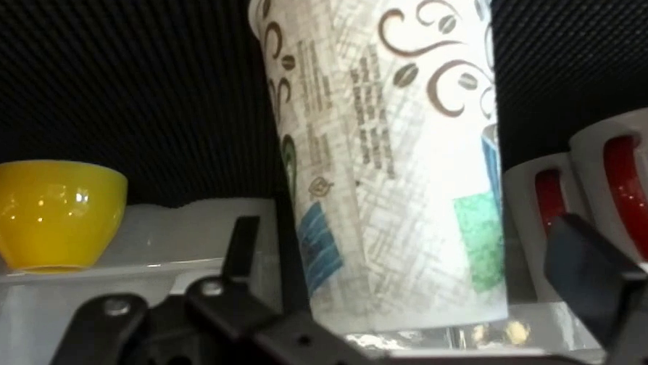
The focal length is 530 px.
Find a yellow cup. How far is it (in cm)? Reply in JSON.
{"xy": [52, 211], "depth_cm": 32.6}
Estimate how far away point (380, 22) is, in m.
0.14
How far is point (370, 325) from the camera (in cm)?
13.5
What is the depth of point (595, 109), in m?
0.31
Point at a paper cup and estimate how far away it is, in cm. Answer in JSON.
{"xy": [389, 134], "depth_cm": 13.8}
